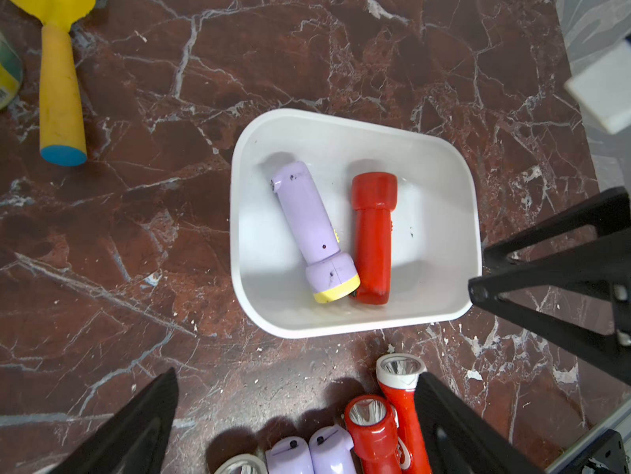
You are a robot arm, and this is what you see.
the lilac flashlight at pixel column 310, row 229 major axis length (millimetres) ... 118
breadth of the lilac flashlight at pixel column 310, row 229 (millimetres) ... 36
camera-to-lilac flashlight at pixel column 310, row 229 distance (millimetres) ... 236
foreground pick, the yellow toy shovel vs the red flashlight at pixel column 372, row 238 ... yellow toy shovel
